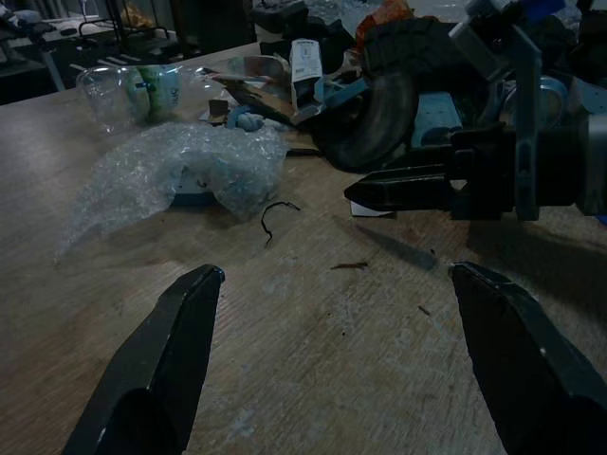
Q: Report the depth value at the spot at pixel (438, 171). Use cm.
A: 23.3 centimetres.
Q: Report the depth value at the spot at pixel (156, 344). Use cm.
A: 7.0 centimetres.
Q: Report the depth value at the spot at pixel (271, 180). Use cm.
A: 26.8 centimetres.
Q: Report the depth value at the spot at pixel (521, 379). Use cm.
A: 7.5 centimetres.
